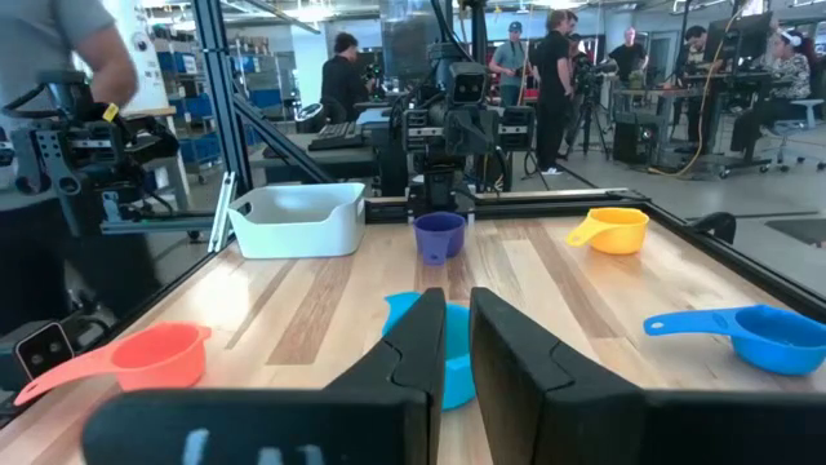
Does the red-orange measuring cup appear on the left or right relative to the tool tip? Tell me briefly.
Left for the red-orange measuring cup.
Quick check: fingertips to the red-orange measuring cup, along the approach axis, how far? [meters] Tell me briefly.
0.23 m along the approach axis.
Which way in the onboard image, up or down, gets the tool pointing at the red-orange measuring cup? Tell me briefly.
Nudge it down.
